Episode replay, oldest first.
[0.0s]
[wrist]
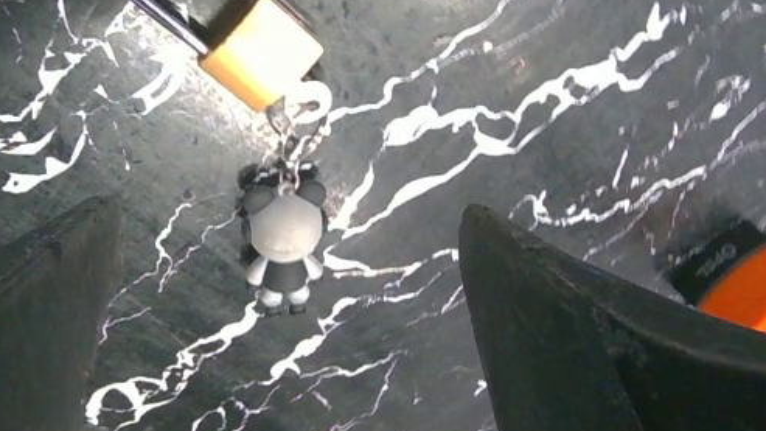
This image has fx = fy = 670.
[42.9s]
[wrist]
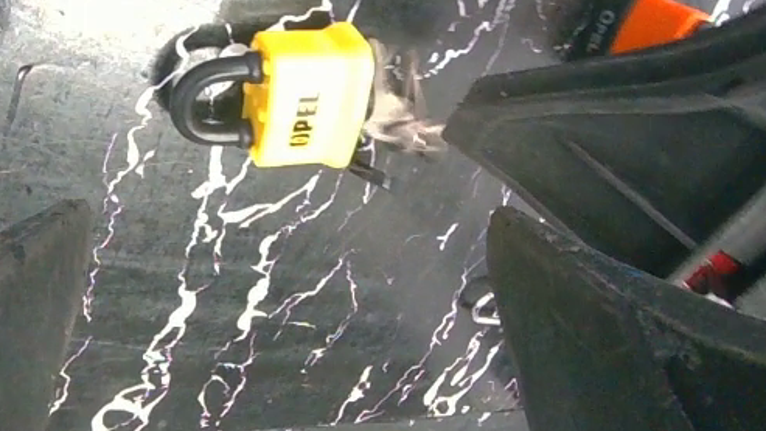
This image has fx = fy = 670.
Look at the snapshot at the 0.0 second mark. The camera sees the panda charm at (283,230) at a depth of 23.3 cm.
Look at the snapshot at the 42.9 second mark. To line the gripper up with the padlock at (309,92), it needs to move 0.7 cm right.
